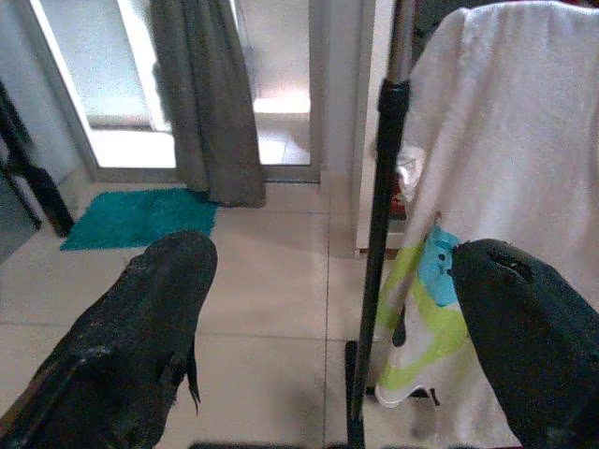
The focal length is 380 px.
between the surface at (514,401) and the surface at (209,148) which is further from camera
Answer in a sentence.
I think the surface at (209,148).
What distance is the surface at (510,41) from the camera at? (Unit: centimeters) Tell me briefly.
Somewhere near 30.5 centimetres.
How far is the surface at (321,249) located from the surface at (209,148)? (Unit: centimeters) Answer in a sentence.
That's roughly 47.6 centimetres.
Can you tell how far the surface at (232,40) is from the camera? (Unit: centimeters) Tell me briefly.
Close to 99.3 centimetres.
